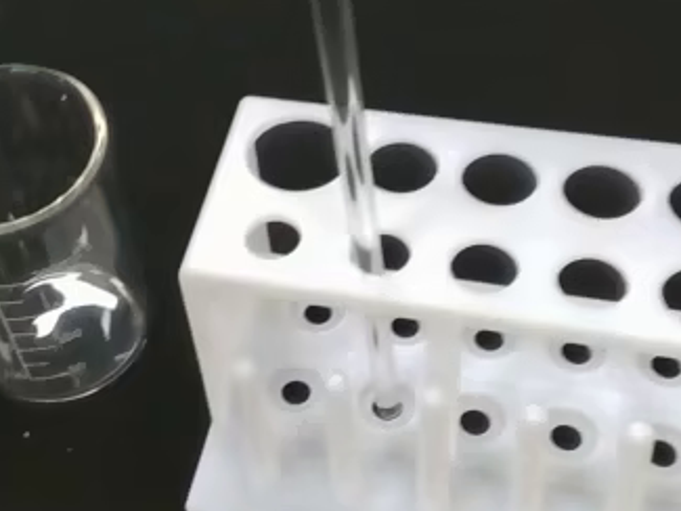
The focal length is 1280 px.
Question: What's the distance to the white test tube rack at (564, 329) from the camera position? Report lengths in millimeters.
Answer: The distance from the camera to the white test tube rack at (564, 329) is 334 millimeters.

Question: distance camera the surface at (227, 223)
Report lengths in millimeters.
Answer: Relative to the camera, the surface at (227, 223) sits at a depth of 362 millimeters.

Question: How far is the surface at (112, 237) from where the picture was taken? Report lengths in millimeters.
Answer: The distance between the lens and the surface at (112, 237) is 387 millimeters.

Question: Distance from the surface at (296, 227) to the surface at (227, 223)? Report lengths in millimeters.
Answer: The segment joining the surface at (227, 223) and the surface at (296, 227) has a length of 20 millimeters.

Question: Where along the depth axis is the surface at (296, 227), counting from the camera? Report lengths in millimeters.
Answer: Seen from the camera, the surface at (296, 227) lies at a depth of 361 millimeters.

